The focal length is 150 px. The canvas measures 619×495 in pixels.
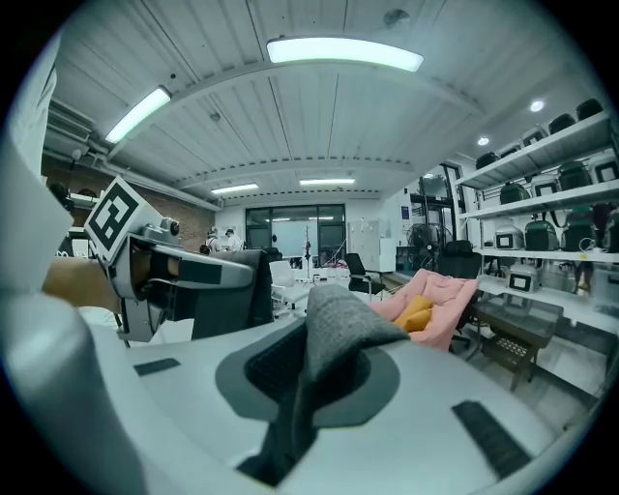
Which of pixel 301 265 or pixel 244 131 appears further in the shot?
pixel 301 265

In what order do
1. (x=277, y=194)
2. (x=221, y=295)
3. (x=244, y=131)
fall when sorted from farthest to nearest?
(x=277, y=194), (x=244, y=131), (x=221, y=295)

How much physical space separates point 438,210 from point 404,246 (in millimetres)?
2700

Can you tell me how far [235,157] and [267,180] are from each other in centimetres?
123.7

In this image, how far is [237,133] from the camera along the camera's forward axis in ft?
5.99

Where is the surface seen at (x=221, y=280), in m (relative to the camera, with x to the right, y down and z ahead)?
(-0.093, 0.035, 0.130)

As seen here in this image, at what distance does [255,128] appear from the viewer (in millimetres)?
1777

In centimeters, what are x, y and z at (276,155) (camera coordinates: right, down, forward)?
(-73.4, -180.4, 256.3)

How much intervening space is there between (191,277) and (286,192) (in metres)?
4.96

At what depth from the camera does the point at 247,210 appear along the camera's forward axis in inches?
197.31

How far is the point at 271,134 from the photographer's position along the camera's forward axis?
1.98m

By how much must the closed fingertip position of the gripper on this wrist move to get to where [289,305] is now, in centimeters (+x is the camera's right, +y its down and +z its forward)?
(-40.4, 96.8, 231.4)

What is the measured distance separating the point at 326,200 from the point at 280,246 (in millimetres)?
2245

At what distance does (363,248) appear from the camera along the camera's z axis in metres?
4.31

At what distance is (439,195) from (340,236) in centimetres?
491.1

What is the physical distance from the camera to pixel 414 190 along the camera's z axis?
5.02 m

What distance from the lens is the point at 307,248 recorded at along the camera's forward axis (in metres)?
4.10

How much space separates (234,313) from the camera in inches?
5.78

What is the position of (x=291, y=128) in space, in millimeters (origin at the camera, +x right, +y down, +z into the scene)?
(-335, -1826, 1875)

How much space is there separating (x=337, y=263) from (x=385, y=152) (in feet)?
11.72

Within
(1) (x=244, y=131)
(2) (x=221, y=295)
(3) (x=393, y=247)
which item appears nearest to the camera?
(2) (x=221, y=295)

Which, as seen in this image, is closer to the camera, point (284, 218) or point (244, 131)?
point (244, 131)

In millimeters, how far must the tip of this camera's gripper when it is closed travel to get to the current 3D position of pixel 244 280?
79

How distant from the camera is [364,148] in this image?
2.38m

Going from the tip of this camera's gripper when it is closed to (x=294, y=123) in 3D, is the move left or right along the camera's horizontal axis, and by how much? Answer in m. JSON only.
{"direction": "left", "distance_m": 0.272}

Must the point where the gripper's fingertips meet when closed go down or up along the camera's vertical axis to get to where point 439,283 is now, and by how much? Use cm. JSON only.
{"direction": "down", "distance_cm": 25.6}

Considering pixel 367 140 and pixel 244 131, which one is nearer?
pixel 244 131
